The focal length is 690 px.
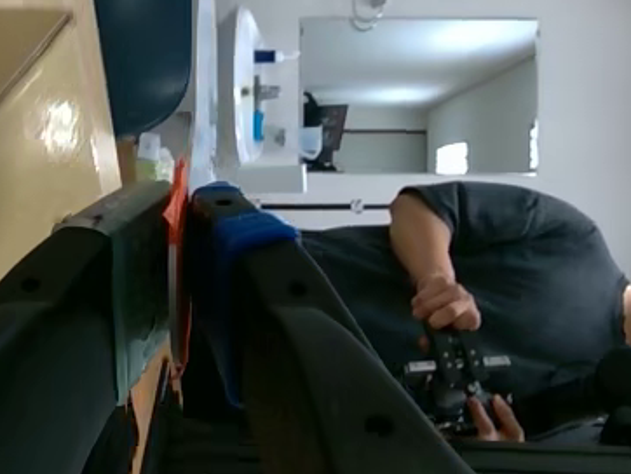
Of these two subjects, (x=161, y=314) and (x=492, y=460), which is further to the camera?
(x=492, y=460)

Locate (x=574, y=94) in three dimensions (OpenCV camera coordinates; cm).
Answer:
(105.5, -58.5, 286.3)

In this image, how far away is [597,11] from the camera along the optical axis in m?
2.829

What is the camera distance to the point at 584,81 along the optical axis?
285.6 centimetres

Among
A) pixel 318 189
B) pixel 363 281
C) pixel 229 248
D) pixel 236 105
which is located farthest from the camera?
pixel 318 189

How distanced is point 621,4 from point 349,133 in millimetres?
1315

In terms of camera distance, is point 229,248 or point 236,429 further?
point 236,429

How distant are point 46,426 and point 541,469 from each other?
95.2cm

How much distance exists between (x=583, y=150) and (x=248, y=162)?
137.2 cm

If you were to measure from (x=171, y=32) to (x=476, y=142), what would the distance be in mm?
2900

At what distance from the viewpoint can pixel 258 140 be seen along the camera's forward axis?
2890mm

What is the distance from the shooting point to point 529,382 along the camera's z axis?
1168 mm

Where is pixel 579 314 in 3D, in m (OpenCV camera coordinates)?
(0.437, 0.128, 1.189)

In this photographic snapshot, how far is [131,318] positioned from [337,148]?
11.086 ft

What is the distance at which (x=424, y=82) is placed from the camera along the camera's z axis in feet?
11.201

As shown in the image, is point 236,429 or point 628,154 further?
point 628,154

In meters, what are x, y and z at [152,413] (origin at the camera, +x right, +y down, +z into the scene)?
(-0.207, 0.223, 0.861)

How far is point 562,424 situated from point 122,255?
1.107 m

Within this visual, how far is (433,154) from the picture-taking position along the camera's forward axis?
11.376 ft

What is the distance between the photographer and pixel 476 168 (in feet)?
11.128

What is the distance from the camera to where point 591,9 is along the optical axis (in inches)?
111.39

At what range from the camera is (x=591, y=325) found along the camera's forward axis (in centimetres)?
119.3

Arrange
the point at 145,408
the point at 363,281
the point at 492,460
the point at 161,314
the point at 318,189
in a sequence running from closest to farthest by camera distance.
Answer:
the point at 161,314 < the point at 145,408 < the point at 492,460 < the point at 363,281 < the point at 318,189
